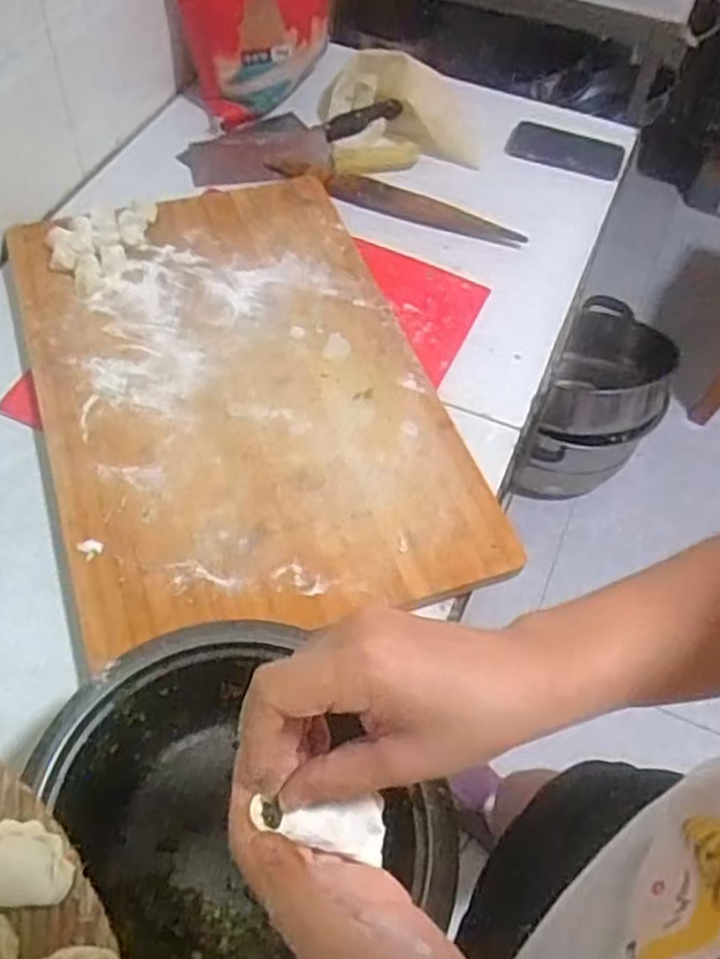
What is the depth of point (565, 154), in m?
1.065
